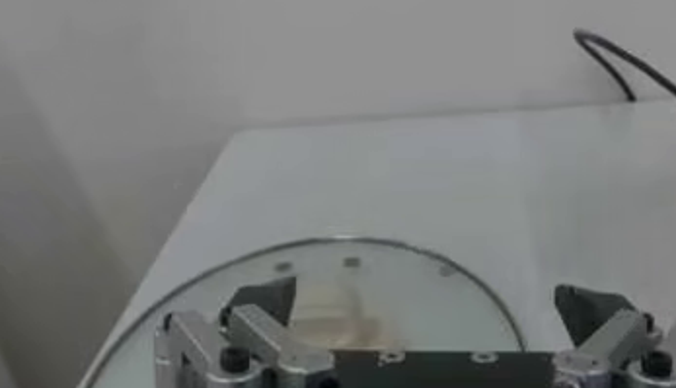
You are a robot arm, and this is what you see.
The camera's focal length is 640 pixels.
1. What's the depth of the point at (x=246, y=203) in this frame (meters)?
Roughly 0.614 m.
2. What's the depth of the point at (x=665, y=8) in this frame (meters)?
Roughly 0.621 m.
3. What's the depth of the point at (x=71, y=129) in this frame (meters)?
Roughly 0.780 m.
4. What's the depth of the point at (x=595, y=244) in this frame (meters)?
Roughly 0.490 m.
